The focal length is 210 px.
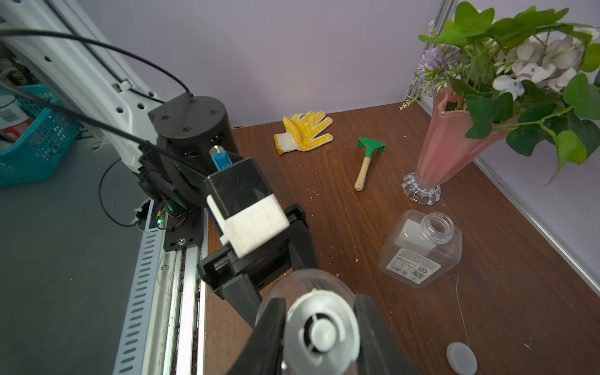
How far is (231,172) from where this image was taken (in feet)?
0.417

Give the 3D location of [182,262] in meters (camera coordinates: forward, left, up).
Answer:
(0.417, 0.253, -0.136)

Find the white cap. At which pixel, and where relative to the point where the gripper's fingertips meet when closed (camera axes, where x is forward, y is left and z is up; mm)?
[319,327], offset (-23, -2, 6)

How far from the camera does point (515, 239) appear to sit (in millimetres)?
464

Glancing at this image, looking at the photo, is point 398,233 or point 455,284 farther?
point 455,284

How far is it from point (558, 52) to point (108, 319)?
2.428ft

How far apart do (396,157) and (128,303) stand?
0.668m

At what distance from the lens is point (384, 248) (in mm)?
390

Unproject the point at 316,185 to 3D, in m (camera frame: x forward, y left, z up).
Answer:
(0.530, -0.016, 0.008)

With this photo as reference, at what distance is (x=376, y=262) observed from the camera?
1.386 feet

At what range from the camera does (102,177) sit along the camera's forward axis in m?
0.526

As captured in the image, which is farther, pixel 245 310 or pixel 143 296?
pixel 143 296

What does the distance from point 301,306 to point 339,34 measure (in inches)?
26.55

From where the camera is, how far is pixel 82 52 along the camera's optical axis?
225 mm

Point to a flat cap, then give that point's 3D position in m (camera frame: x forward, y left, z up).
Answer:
(461, 357), at (0.334, -0.240, -0.249)

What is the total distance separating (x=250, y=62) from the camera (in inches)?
22.64

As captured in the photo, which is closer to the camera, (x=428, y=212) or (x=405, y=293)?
(x=405, y=293)

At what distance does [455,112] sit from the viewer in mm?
326

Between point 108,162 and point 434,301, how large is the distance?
32.33 inches
